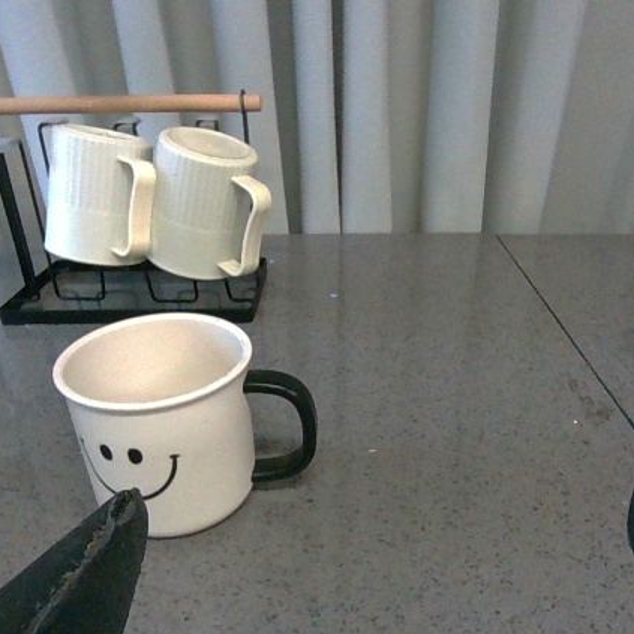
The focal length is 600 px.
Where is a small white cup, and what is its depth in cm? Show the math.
Location: (102, 171)
Opposite edges: (95, 264), (105, 130)
Apparent span = sqrt((105 - 95)^2 + (264 - 130)^2) = 134 px
Real span: about 10.3 cm
Distance from the camera = focal length * real span / apparent span = 600 * 10.3 / 134 = 46.1 cm
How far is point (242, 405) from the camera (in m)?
0.299
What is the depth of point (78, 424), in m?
0.278
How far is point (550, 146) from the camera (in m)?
0.701
